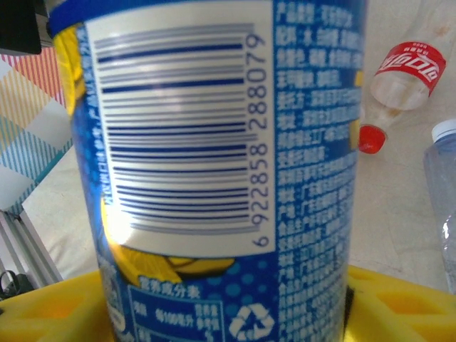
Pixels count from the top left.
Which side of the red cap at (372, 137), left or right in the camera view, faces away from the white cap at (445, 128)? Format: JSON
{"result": "left"}
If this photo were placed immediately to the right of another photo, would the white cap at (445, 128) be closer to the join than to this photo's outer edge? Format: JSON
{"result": "no"}
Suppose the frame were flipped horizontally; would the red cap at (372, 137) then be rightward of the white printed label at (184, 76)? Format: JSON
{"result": "no"}
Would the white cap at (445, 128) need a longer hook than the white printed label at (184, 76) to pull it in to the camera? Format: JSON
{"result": "yes"}
